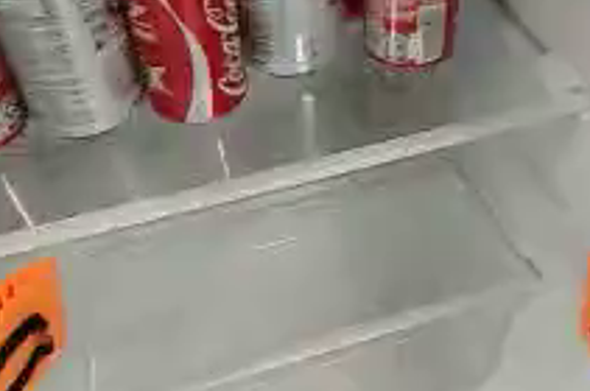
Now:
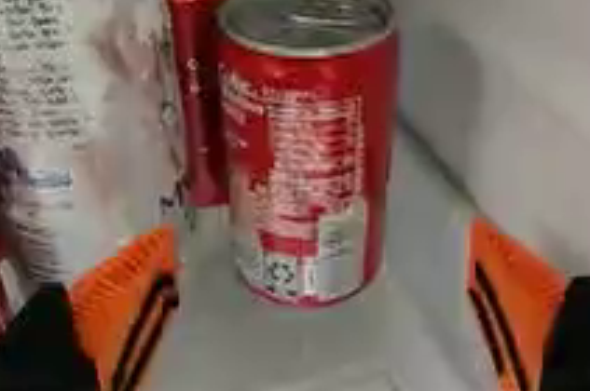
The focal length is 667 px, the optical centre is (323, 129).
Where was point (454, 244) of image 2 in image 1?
[501, 45]
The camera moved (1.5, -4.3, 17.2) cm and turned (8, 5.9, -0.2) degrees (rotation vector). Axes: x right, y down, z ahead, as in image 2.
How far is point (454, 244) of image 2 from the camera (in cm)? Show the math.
Match in image 1: (501, 45)
Lens distortion: small
With the camera's turn undone = (501, 45) rotated by (-8, -5.9, 0.2) degrees = (428, 140)
Disparity in y = 140 - 244 = -104 px
Pixels from centre = 140 - 129 = 11 px
Depth = (focal length * move down - pixels from centre * move ahead) / disparity = (667 * (-4.3) - 11 * 17.2) / (-104) = (-2868.1 - 189.2) / (-104) = -3057.3 / (-104) = 29.4 cm
